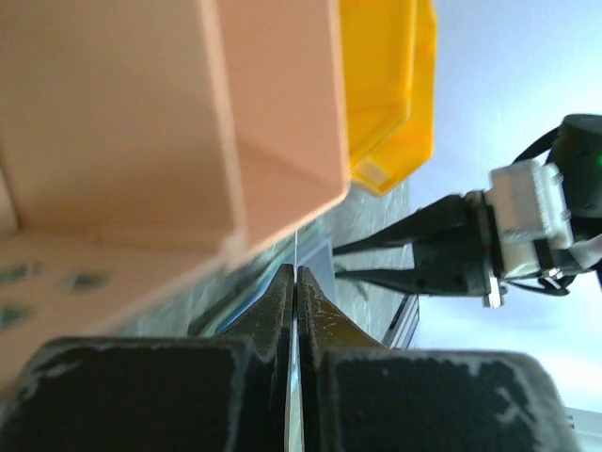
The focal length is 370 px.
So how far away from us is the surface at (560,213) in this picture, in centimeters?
19.8 centimeters from the camera.
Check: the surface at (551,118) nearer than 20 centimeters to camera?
No
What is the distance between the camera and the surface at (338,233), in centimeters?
That's 35.6 centimeters.
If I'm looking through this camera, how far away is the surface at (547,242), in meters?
Maybe 0.192 meters.
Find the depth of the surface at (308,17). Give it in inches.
About 4.6 inches from the camera.
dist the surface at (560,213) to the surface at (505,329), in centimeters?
About 58.7 centimeters.
